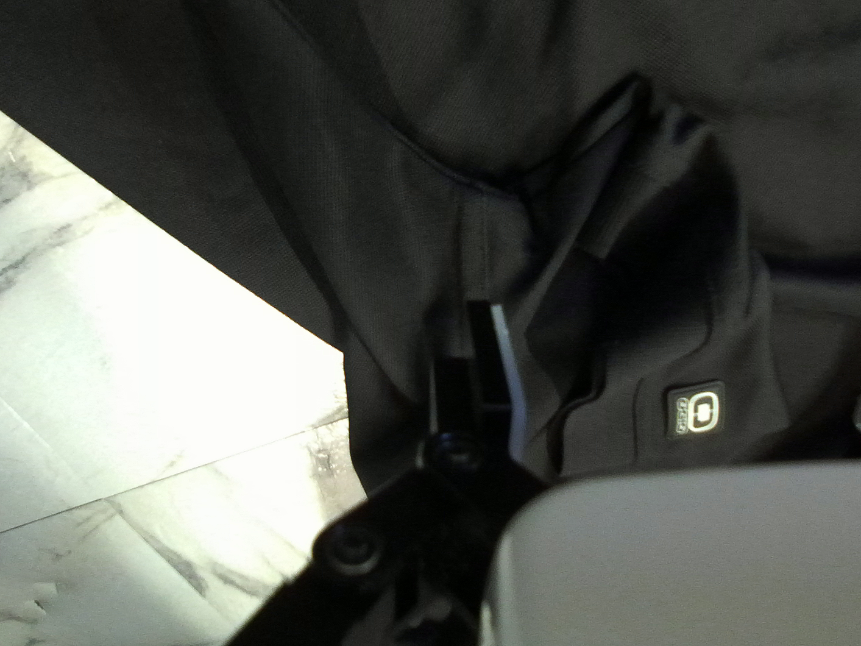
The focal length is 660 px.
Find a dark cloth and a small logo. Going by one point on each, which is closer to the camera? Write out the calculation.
Dark cloth: at (371, 149), depth ~ 18.7 cm
Small logo: at (696, 416), depth ~ 24.6 cm
Depths: 18.7 < 24.6
Answer: dark cloth
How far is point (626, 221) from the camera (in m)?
0.197
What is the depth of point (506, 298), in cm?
20.7
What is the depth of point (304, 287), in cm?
21.6
